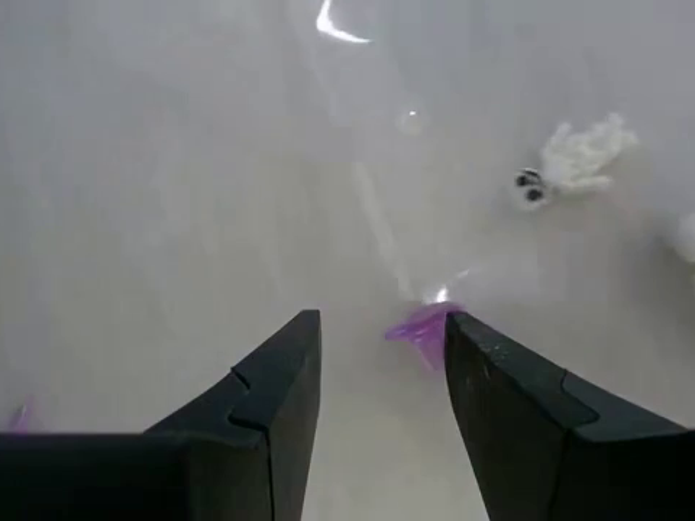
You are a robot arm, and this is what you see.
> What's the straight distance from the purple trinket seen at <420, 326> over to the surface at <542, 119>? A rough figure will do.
0.07 m
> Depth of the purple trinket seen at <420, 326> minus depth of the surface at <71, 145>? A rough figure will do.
-0.06 m
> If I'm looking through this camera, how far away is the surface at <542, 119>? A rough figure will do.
0.14 m
